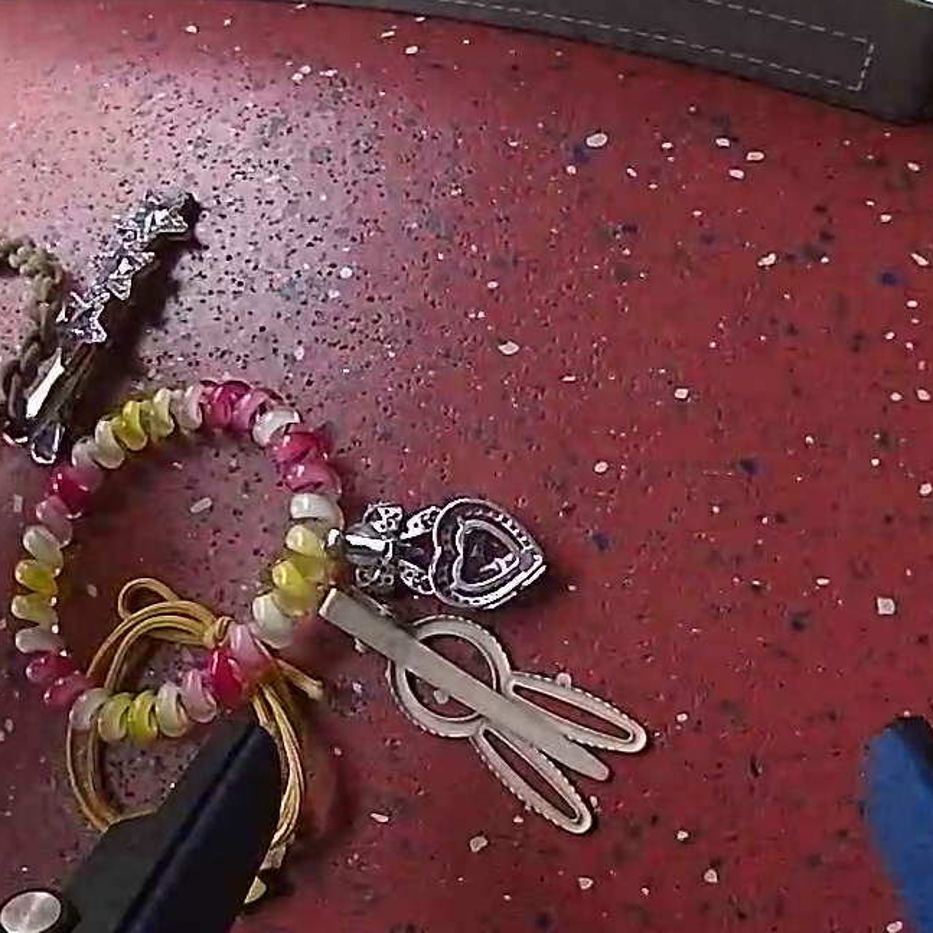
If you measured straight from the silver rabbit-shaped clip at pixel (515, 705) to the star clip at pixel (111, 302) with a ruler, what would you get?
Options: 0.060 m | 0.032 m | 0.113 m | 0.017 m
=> 0.113 m
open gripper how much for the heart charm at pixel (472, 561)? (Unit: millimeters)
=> 17 mm
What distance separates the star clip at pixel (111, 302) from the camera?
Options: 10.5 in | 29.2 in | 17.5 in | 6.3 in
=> 6.3 in
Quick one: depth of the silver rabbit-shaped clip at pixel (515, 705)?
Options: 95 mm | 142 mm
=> 142 mm
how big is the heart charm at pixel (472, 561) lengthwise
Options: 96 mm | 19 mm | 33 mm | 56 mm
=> 33 mm
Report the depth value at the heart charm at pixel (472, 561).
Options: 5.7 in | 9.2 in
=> 5.7 in
